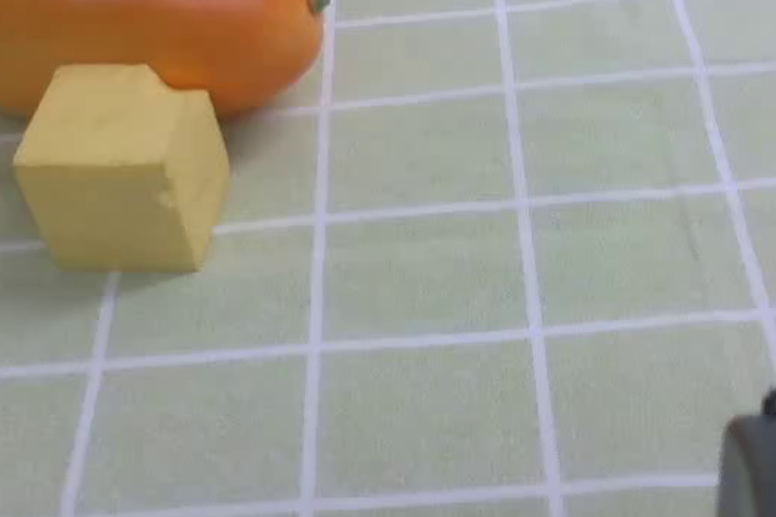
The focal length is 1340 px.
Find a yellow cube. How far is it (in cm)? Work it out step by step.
Pixel: (125, 148)
Edge pixels: (15, 168), (227, 168)
Apparent size = 227 − 15 = 212 px
Actual size ≈ 5.1 cm
Depth = focal length × actual size ÷ apparent size = 1340 × 5.1 ÷ 212 = 32.2 cm
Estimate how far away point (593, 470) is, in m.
0.26
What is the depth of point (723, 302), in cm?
28.6
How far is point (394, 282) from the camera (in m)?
0.30
